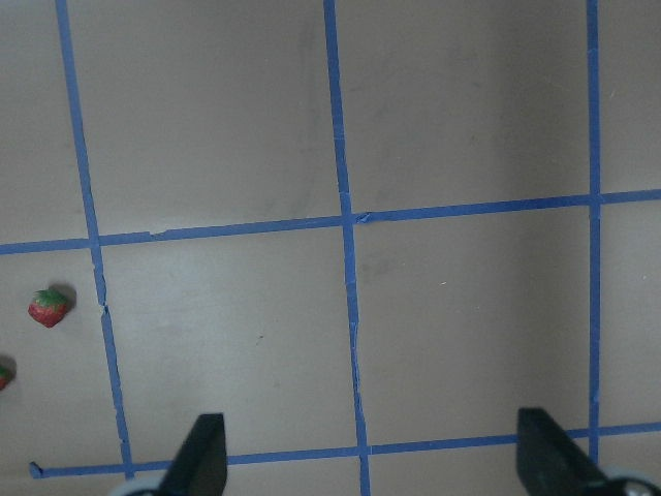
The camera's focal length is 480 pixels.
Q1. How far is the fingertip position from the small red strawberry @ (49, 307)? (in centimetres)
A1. 39.3 cm

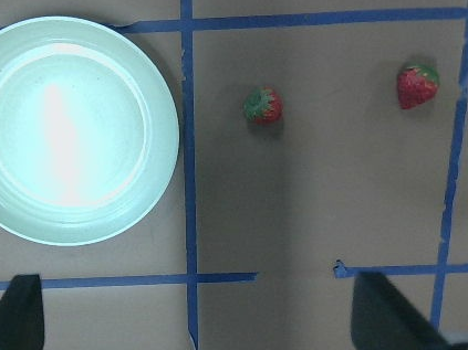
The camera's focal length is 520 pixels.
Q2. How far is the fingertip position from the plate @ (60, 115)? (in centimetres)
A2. 31.6 cm

